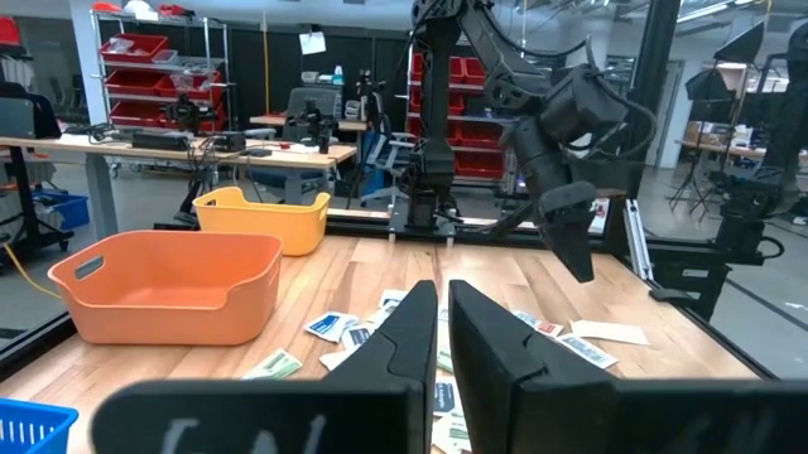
### how far should the hand go to the side and up or down to be in front of the blue bin at (34, 429)
9.6 in to the left and 5.9 in down.

### In the direction the gripper is pointing, how far off is the blue bin at (34, 429)?
3.9 in.

